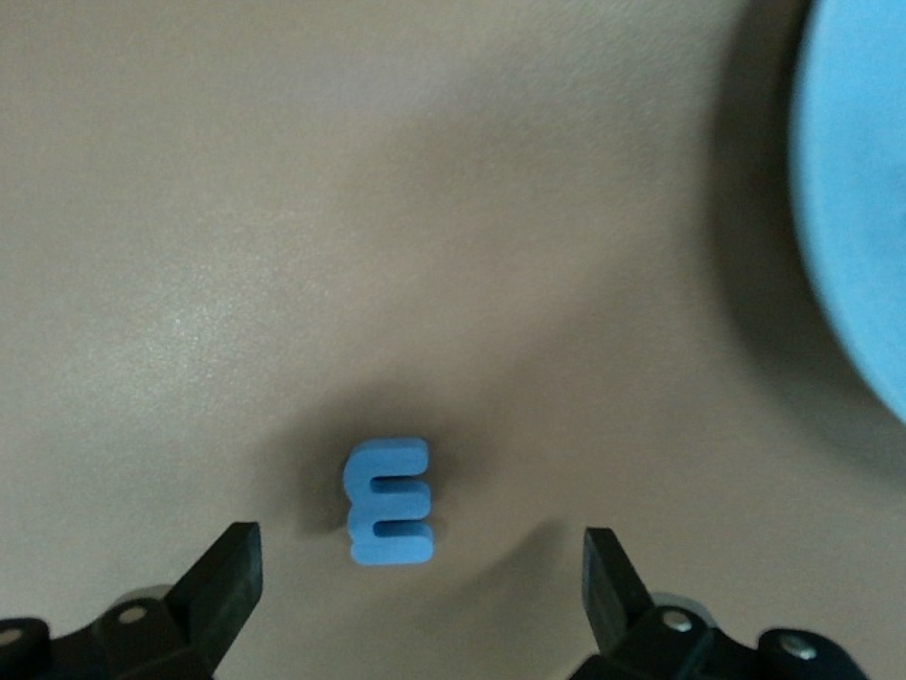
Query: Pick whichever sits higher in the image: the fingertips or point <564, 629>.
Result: The fingertips.
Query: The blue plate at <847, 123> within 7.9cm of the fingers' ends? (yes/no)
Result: No.
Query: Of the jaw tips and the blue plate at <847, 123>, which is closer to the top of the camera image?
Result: The blue plate at <847, 123>.
